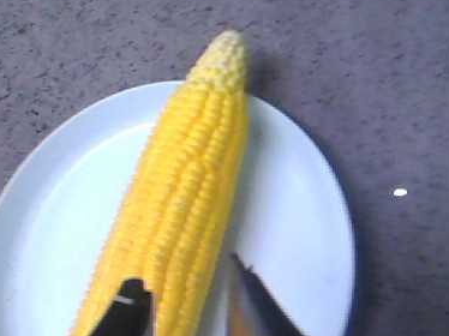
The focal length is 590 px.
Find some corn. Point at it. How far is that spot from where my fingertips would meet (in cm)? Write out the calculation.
Where the fingertips would meet: at (197, 322), depth ≈ 11.7 cm
Corn: at (166, 237), depth ≈ 23.7 cm
Forward = object depth − fingertip depth = 23.7 − 11.7 = 12.0 cm
Right of the fingertips ≈ -0.9 cm
Down from the fingertips ≈ -0.1 cm
Straight-line distance = √(forward² + right² + down²) = √(12.0² + (-0.9)² + (-0.1)²) = 12.0 cm
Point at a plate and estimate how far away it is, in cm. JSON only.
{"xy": [48, 225], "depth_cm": 31.0}
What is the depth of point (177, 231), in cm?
23.8
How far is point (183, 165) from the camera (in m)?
0.246
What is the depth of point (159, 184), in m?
0.246
